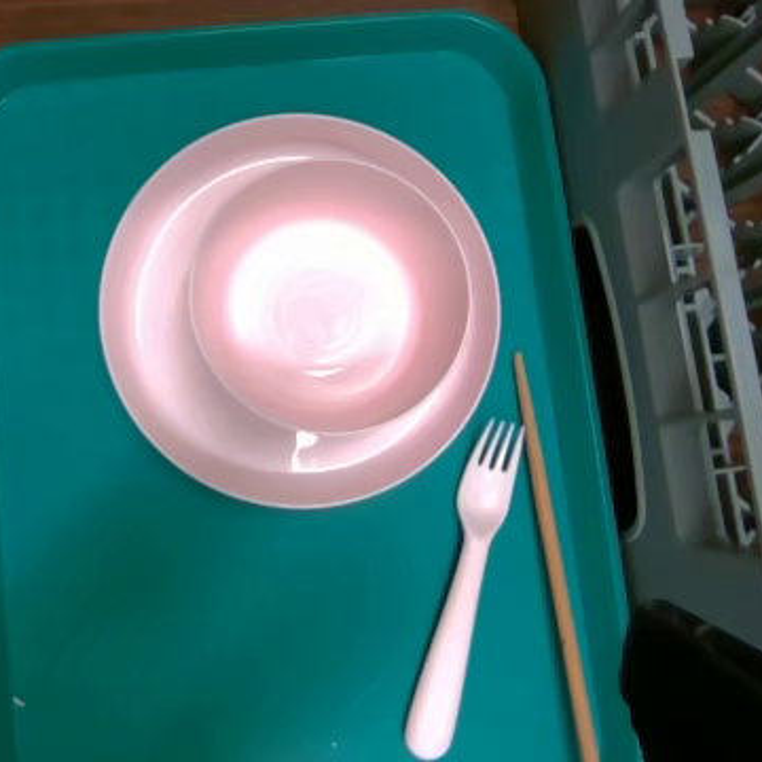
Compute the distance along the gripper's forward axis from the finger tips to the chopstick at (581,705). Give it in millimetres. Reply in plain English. The approach-axis offset between the TCP and the chopstick at (581,705) is 141 millimetres.
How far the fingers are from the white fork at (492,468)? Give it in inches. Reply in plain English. The gap from the gripper tips to the white fork at (492,468) is around 9.8 inches.
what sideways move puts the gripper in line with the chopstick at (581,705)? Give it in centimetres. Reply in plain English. The TCP must translate sideways to align with the chopstick at (581,705), by 12.8 centimetres to the right.
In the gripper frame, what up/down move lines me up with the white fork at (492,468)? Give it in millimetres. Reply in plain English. The TCP, moving up or down in the end effector's frame to center on the white fork at (492,468), needs to go 108 millimetres down.
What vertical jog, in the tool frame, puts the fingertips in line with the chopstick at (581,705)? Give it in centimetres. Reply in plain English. In the gripper's own frame, the vertical correction needed to align with the chopstick at (581,705) is 19.3 centimetres down.
